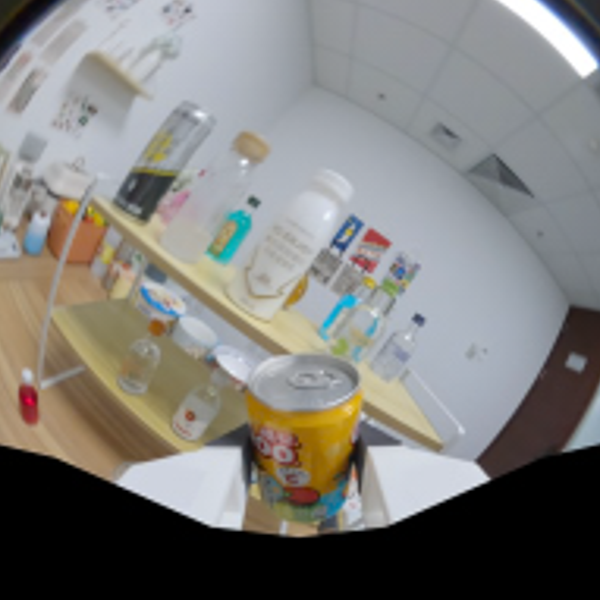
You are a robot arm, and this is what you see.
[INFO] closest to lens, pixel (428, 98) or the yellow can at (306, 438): the yellow can at (306, 438)
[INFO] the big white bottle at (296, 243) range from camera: 0.23 m
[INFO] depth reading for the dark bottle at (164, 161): 0.23 m
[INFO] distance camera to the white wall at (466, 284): 1.98 m
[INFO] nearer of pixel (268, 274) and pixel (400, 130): pixel (268, 274)
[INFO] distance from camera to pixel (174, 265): 0.22 m
